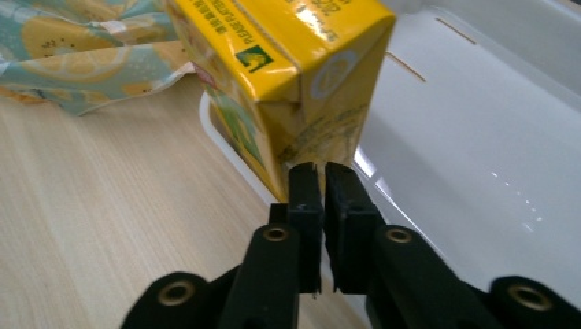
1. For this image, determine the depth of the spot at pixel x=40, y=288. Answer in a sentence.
From the lens, the spot at pixel x=40, y=288 is about 148 mm away.
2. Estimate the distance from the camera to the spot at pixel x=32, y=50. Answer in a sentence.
The range from the camera to the spot at pixel x=32, y=50 is 159 mm.
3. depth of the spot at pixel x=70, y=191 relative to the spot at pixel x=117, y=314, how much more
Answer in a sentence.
How much farther the spot at pixel x=70, y=191 is than the spot at pixel x=117, y=314 from the camera: 26 mm.
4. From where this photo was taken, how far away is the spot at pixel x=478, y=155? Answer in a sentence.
The spot at pixel x=478, y=155 appears at a camera distance of 176 mm.
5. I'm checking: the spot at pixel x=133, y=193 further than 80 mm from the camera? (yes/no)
Yes.
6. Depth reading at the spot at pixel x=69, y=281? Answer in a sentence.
In this image, the depth of the spot at pixel x=69, y=281 is roughly 150 mm.
